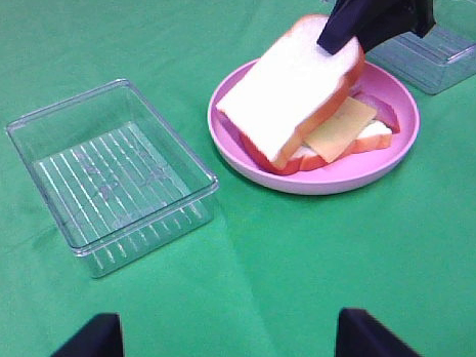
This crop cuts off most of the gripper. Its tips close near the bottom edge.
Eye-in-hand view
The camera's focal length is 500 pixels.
fingertip-to-bread seen at (297,84) lateral offset = Right by 0.072 metres
the plate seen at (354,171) left/right of gripper = Right
TCP to the plate along tool axis = 0.372 metres
